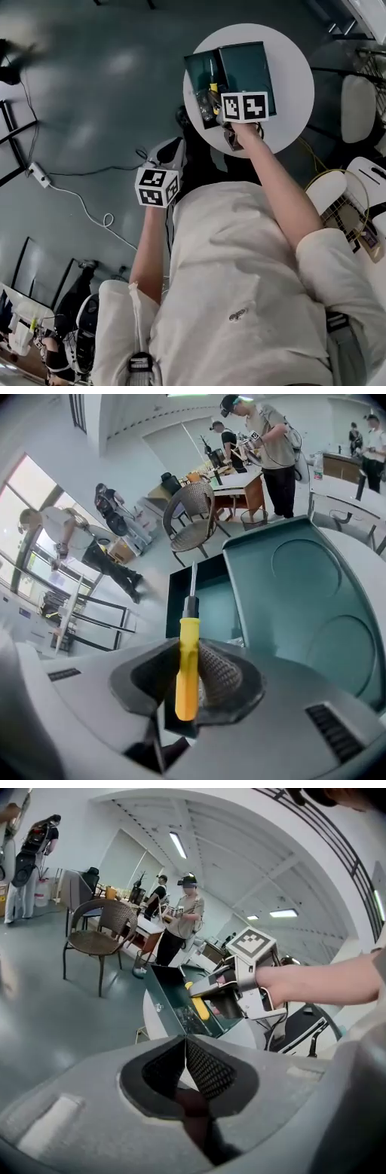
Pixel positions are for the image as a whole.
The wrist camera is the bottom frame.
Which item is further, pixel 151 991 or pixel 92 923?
pixel 92 923

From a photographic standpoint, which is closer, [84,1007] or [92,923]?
[84,1007]

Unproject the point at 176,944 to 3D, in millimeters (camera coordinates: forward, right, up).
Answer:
(1779, -272, 594)

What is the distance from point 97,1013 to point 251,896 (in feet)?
16.261

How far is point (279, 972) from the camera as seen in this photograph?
6.58 inches

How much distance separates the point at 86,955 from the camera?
984 mm

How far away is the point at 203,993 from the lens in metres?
0.218

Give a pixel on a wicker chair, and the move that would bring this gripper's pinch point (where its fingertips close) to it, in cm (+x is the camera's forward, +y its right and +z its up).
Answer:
(98, 934), offset (68.5, -84.3, 46.8)

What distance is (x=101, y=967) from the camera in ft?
2.235

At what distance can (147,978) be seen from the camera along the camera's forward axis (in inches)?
11.84

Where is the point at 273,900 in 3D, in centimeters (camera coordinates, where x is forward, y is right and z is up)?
(257.1, 241.0, 235.1)

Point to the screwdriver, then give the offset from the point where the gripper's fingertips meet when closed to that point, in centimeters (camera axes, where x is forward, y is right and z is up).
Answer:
(201, 1006), offset (11.9, 1.6, -0.1)

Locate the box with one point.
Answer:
[174,999]

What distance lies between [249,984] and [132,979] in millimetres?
1281

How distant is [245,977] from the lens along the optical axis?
0.538ft

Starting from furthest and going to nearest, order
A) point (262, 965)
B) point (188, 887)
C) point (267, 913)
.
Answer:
point (267, 913) > point (188, 887) > point (262, 965)

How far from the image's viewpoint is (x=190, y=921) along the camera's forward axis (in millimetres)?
1483

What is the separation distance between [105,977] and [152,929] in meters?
0.853

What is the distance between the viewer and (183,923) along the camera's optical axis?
152.9 centimetres

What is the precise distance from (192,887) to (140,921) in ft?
2.742
